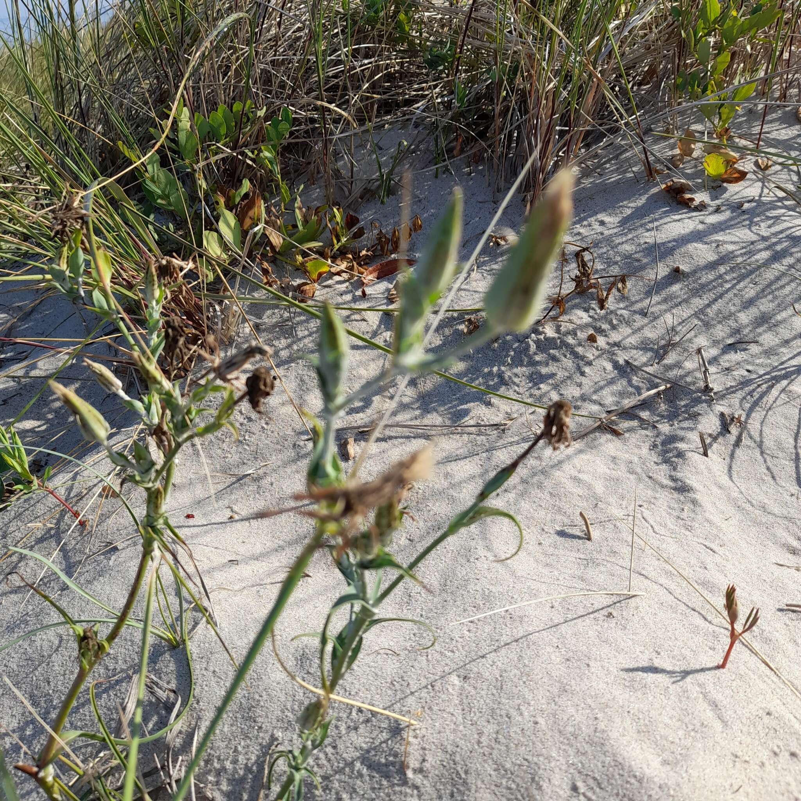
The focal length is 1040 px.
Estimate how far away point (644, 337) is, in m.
0.717
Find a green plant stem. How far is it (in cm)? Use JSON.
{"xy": [85, 672], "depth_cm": 38.8}
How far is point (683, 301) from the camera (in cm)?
73.4
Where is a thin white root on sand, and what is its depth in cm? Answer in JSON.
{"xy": [553, 599], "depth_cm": 51.1}
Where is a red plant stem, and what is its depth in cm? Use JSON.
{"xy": [61, 502], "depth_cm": 61.9}
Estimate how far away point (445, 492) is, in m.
0.622
